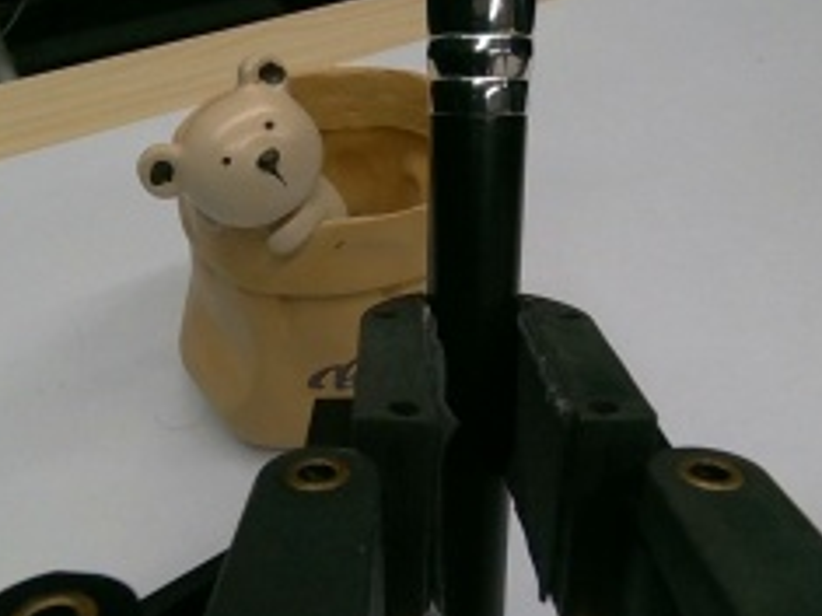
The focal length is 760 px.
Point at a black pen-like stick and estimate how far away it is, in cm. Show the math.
Pixel: (463, 243)
Edges: (431, 295), (515, 295)
Apparent span = 515 − 431 = 84 px
Real span ≈ 1.0 cm
Depth = focal length × real span ÷ apparent span = 760 × 1.0 ÷ 84 = 9.0 cm
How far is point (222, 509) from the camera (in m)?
0.199
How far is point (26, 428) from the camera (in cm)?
21.4
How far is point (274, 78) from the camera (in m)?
0.149
